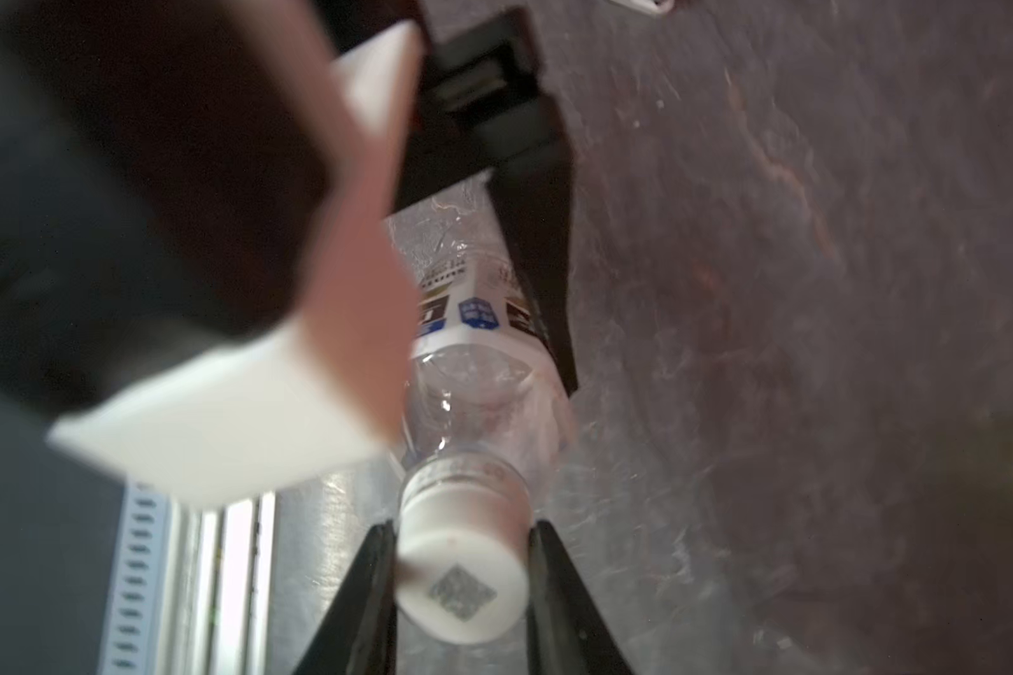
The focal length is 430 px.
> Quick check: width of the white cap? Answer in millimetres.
26
